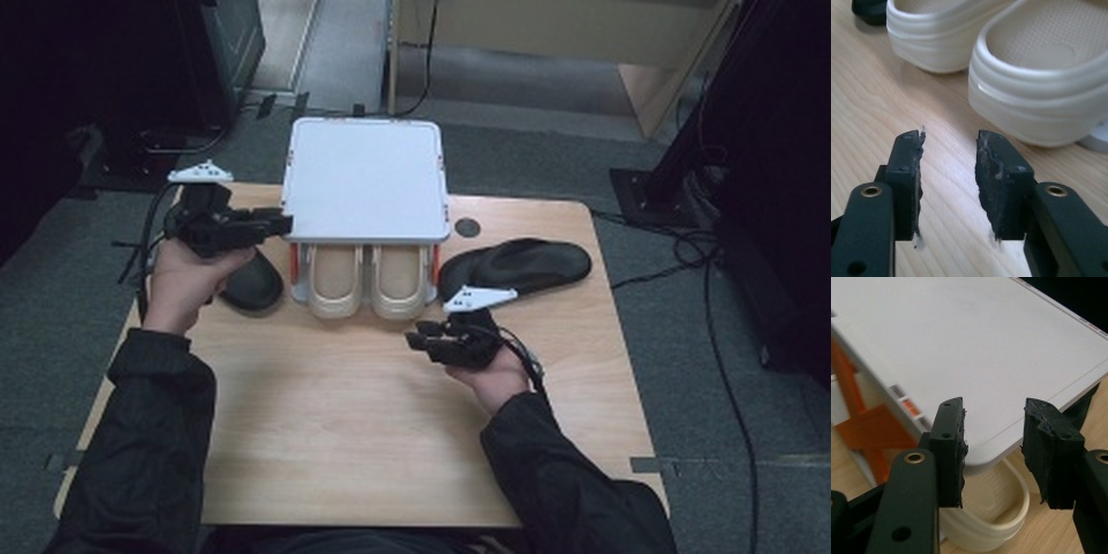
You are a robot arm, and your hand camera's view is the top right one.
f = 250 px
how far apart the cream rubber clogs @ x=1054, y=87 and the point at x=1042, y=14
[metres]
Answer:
That's roughly 0.078 metres.
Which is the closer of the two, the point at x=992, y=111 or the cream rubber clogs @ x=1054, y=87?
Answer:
The cream rubber clogs @ x=1054, y=87, I think.
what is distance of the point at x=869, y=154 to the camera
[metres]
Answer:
0.187 metres from the camera.
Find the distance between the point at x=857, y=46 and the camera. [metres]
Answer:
Roughly 0.271 metres.
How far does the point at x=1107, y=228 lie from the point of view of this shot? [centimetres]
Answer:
It's roughly 6.9 centimetres from the lens.
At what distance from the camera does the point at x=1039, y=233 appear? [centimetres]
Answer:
It's roughly 7.4 centimetres from the lens.
